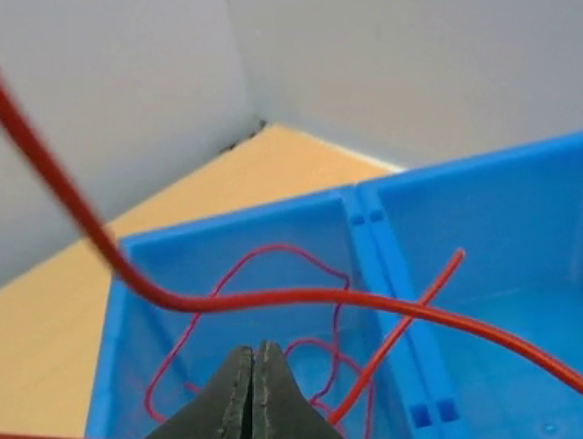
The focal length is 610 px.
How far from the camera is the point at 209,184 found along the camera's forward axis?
0.625 metres

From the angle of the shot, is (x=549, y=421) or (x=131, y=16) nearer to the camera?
(x=549, y=421)

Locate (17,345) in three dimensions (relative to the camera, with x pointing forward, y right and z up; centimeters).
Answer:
(48.2, -22.3, -10.2)

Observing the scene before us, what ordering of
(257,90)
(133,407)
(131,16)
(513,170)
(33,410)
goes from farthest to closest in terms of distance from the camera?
(257,90) → (131,16) → (33,410) → (513,170) → (133,407)

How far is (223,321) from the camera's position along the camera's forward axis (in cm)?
39.8

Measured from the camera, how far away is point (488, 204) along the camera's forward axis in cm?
37.4

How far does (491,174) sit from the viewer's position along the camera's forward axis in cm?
36.4

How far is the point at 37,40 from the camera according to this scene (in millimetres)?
558

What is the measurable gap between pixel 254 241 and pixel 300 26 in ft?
1.004

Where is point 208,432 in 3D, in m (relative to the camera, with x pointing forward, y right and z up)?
(0.088, -0.012, -0.032)

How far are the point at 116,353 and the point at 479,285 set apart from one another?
0.242 m

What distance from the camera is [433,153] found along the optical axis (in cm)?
54.3

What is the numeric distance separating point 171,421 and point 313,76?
56.0 cm

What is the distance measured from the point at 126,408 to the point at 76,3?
1.368 feet

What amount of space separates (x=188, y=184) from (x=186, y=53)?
0.140 m

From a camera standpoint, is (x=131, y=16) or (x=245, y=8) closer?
(x=131, y=16)

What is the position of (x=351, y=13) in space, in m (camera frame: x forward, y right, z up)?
(0.541, 0.051, 0.176)

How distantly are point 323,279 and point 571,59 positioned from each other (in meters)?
0.211

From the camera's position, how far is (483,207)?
0.375 m

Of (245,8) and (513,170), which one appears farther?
(245,8)

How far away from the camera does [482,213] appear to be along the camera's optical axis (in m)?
0.377

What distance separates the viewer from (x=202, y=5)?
2.131 ft

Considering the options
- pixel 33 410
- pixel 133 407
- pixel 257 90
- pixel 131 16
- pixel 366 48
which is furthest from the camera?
pixel 257 90
